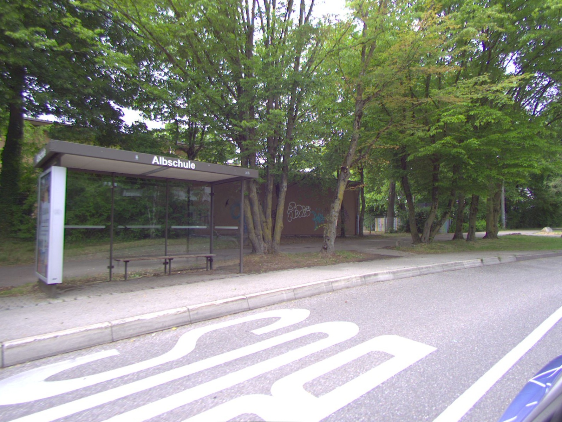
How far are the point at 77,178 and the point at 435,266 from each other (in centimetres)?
1157

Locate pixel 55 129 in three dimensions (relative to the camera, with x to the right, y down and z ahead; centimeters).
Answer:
(-657, -227, 978)

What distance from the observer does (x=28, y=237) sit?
11754 mm

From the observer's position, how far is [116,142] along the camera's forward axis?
40.7 feet

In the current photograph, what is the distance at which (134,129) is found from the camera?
1320cm

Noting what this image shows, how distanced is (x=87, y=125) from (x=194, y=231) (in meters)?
6.06

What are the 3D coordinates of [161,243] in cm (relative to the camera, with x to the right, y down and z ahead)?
(-478, 126, 1367)

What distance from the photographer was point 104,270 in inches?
321

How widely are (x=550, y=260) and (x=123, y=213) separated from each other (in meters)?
14.6

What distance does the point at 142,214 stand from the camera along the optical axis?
13920 millimetres

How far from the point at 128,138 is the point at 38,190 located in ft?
12.5

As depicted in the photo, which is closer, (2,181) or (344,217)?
(2,181)

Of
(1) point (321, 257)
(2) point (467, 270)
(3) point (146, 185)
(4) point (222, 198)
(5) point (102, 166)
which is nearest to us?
(5) point (102, 166)

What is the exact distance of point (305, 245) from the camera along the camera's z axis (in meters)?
15.3

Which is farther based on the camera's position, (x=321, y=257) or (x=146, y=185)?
(x=146, y=185)

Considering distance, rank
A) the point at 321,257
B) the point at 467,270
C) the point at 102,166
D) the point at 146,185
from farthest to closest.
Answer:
the point at 146,185 → the point at 321,257 → the point at 467,270 → the point at 102,166

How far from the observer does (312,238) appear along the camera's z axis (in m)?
19.2

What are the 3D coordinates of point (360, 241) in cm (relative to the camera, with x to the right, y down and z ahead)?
(401, 148, 1801)

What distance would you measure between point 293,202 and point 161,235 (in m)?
9.36

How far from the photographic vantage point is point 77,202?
11.7m

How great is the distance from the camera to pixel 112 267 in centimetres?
880

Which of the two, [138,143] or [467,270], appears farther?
[138,143]

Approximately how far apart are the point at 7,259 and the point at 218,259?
5.93 m
